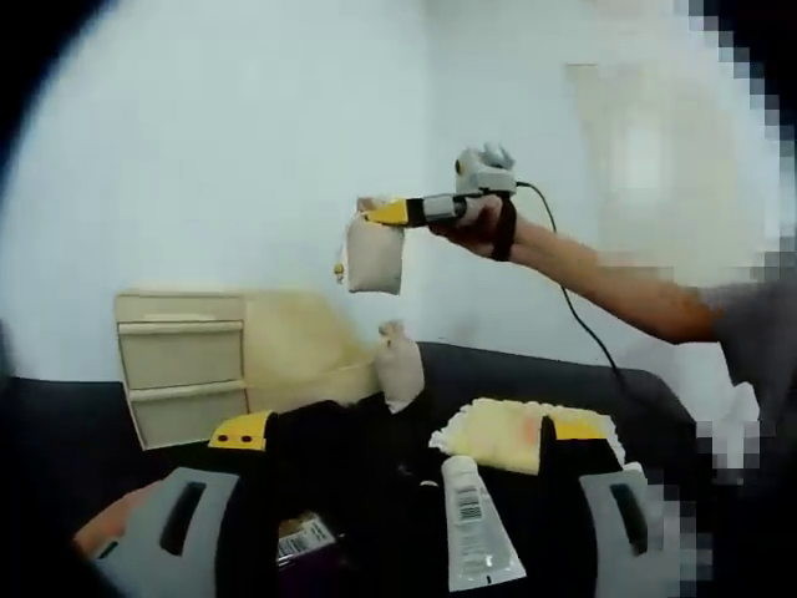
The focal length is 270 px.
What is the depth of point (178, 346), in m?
0.164
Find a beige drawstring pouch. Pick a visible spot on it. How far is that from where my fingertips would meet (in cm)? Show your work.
Where the fingertips would meet: pixel (398, 401), depth ≈ 12.4 cm
Beige drawstring pouch: pixel (400, 366), depth ≈ 32.8 cm
Forward = object depth − fingertip depth = 32.8 − 12.4 = 20.4 cm
Right of the fingertips ≈ -0.2 cm
Down from the fingertips ≈ 3.5 cm
Total distance = √(forward² + right² + down²) = √(20.4² + (-0.2)² + 3.5²) = 20.7 cm
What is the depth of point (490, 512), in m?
0.124
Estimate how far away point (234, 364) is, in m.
0.209
